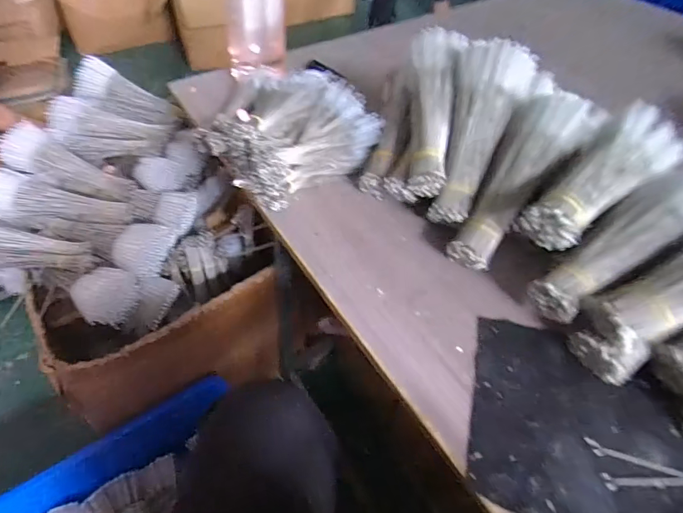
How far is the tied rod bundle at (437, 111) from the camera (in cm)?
59.0
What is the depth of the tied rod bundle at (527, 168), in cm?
54.3
